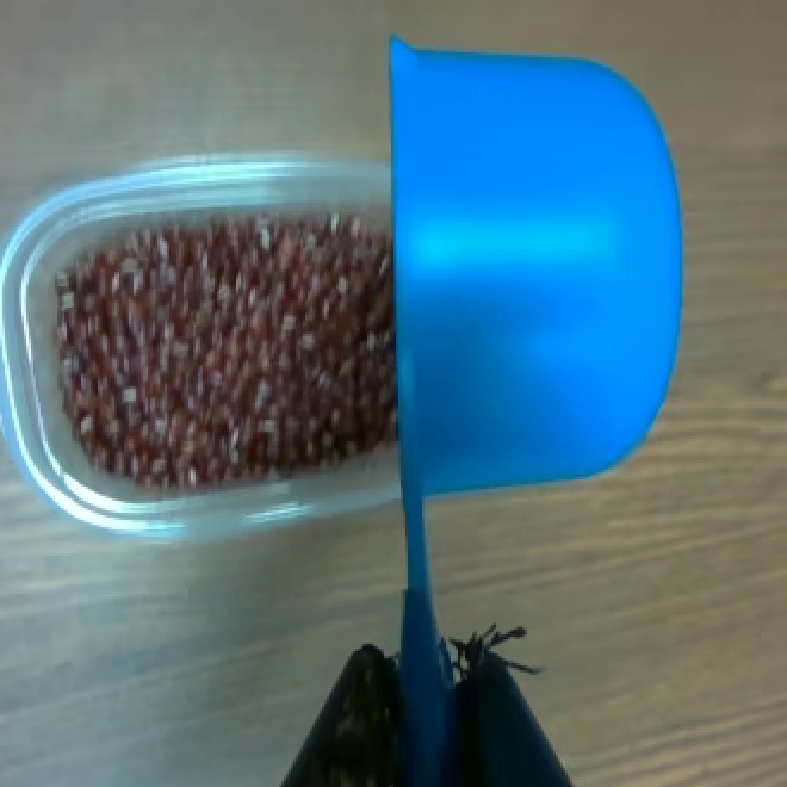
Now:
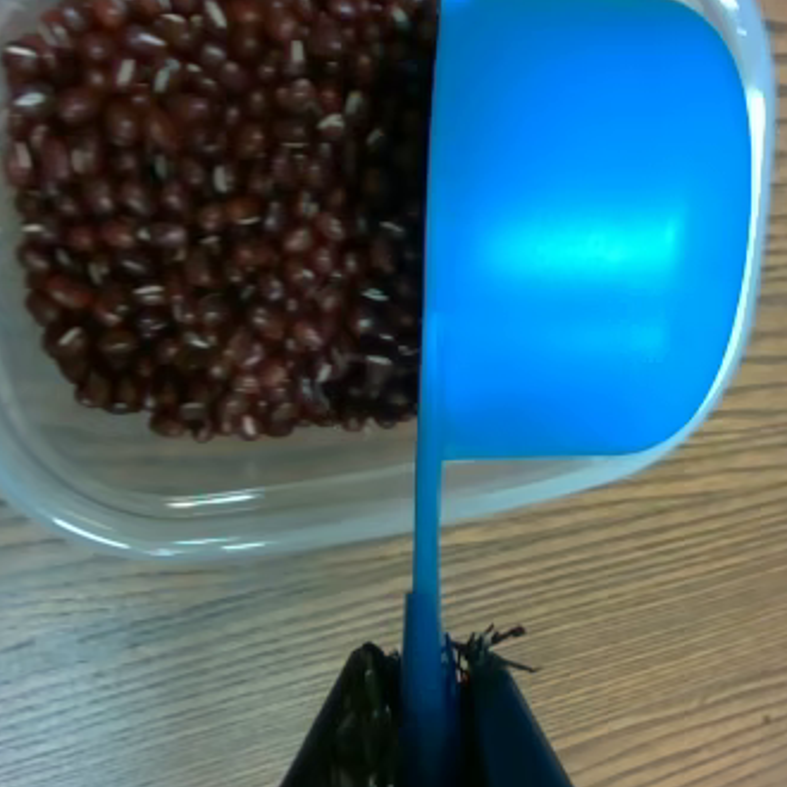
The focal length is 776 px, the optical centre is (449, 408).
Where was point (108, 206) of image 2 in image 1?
[106, 349]
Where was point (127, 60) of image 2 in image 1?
[117, 278]
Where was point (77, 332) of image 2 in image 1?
[89, 420]
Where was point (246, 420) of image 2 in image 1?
[191, 471]
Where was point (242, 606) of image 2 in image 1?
[217, 641]
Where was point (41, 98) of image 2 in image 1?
[73, 299]
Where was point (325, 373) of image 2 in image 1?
[236, 435]
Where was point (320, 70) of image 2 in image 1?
[220, 268]
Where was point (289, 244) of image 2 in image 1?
[207, 360]
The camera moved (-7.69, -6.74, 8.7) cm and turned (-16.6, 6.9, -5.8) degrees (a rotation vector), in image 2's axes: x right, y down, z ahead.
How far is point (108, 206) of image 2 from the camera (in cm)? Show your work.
Match in image 1: (106, 349)
Lens distortion: small
Corrected for the turn = (106, 349) rotated by (16.6, -6.9, 5.8) degrees = (-24, 52)
Shift in y = 52 - 206 = -154 px
Pixels from centre = 52 - 408 = -356 px
Depth = (focal length × move down - pixels from centre × move ahead) / shift = (776 × (-6.74) - (-356) × 8.7) / (-154) = (-5230.24 - (-3097.2)) / (-154) = -2133.04 / (-154) = 13.9 cm
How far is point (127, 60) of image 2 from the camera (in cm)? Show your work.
Match in image 1: (117, 278)
Lens distortion: small
Corrected for the turn = (117, 278) rotated by (16.6, -6.9, 5.8) degrees = (-15, -36)
Shift in x = -15 - 127 = -142 px
Pixels from centre = -15 - 449 = -464 px
Depth = (focal length × move right - pixels from centre × move ahead) / shift = (776 × (-7.69) - (-464) × 8.7) / (-142) = (-5967.44 - (-4036.8)) / (-142) = -1930.64 / (-142) = 13.6 cm
